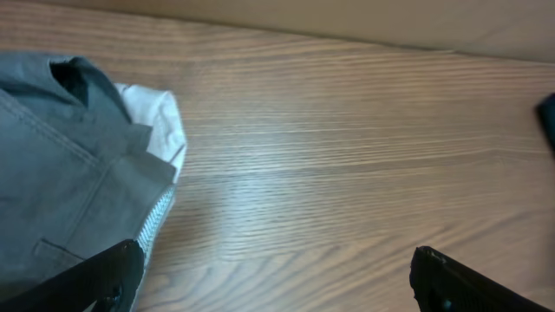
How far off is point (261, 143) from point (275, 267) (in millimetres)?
133

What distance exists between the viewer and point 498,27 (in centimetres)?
38.0

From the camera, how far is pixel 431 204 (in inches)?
15.13

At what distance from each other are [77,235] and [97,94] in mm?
95

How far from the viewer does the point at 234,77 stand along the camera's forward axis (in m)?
0.309

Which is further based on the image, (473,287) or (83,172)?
(83,172)

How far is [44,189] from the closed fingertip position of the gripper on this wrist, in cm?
15.0

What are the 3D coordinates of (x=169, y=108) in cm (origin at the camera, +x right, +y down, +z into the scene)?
(-10.0, -4.4, 25.8)

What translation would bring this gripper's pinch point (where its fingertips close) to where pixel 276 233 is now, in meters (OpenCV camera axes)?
(-0.002, 0.049, 0.208)

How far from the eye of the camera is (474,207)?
1.355 feet

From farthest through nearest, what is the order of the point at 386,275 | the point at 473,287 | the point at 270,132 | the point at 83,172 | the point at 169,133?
the point at 386,275
the point at 270,132
the point at 169,133
the point at 83,172
the point at 473,287

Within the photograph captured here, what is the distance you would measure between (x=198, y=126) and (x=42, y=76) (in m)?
0.137

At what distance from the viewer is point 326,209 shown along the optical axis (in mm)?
328

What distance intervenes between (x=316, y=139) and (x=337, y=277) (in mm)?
162

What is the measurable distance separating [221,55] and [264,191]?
0.155 metres

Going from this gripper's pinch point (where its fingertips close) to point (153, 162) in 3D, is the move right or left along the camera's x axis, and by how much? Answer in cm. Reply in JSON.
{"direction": "left", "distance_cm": 8.5}

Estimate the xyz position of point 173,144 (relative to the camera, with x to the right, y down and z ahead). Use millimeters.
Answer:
(-95, -12, 256)

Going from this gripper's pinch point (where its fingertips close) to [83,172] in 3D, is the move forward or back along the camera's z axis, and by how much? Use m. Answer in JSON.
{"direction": "forward", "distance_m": 0.068}

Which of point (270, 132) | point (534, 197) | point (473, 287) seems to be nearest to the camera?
point (473, 287)

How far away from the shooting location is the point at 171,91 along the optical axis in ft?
0.931

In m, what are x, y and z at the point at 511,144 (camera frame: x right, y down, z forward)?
(0.384, -0.021, 0.460)

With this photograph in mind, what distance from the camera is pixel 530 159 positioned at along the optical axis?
1.549 feet

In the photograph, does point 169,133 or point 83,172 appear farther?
point 169,133

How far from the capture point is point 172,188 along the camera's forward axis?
183 mm

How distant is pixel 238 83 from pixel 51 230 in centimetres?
21.1

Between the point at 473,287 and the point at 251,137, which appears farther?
the point at 251,137

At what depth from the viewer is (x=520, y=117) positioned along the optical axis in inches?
18.77
